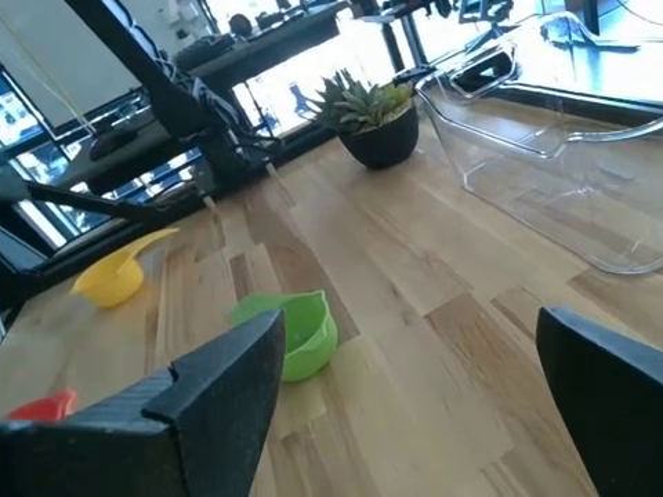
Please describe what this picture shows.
The picture shows a tilted view, between two dark gripper fingers, of yellow, green and red plastic items, a potted succulent and a clear plastic container on a wooden tabletop.

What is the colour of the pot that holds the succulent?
Black or very dark grey

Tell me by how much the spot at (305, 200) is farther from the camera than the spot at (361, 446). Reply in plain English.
It's 32.1 cm farther away.

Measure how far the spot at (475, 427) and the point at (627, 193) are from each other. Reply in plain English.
~22.8 cm

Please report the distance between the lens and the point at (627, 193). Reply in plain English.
Its depth is about 33.1 cm.

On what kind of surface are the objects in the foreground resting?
They are resting on a light wooden surface with a plank pattern.

